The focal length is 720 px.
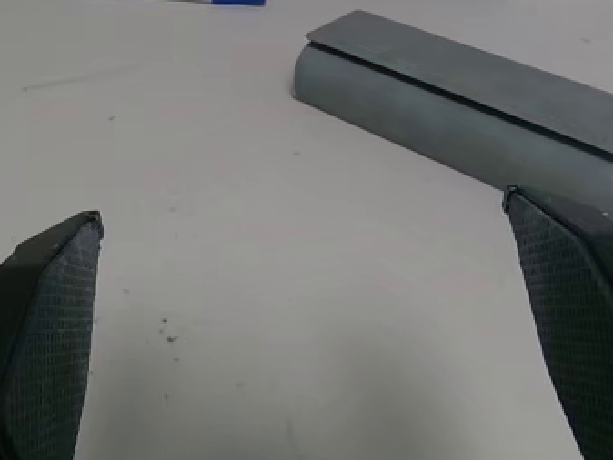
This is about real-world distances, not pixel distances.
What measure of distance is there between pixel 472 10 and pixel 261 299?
257mm

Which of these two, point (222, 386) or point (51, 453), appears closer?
point (51, 453)

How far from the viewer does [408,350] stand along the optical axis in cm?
23.4

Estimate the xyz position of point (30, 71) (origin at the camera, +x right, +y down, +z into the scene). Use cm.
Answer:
(-14.6, -8.4, 36.5)

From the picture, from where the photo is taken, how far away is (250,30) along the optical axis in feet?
1.317

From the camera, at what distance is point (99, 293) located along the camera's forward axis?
24.9 cm

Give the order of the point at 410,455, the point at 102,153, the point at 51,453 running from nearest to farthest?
the point at 51,453
the point at 410,455
the point at 102,153

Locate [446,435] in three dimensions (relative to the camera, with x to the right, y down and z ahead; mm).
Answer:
(39, 58, 211)

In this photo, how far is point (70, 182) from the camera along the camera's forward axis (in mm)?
295

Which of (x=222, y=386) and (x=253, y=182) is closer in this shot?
(x=222, y=386)

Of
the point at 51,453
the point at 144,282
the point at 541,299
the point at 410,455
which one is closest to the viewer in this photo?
the point at 51,453

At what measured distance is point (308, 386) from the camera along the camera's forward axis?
8.76 inches

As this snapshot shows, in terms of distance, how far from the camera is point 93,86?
354 millimetres

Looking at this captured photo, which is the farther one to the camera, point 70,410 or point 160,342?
point 160,342

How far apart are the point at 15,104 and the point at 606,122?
10.43 inches

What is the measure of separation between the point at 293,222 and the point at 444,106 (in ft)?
0.257

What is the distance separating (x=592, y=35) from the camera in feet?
1.306

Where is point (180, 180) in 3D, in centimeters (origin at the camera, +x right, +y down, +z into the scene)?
(-5.3, -2.1, 29.8)

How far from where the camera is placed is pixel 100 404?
0.705 ft

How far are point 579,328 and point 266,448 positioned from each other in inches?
4.79

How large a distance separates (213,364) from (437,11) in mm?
278

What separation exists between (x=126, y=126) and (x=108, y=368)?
139mm

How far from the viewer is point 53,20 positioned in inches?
16.16
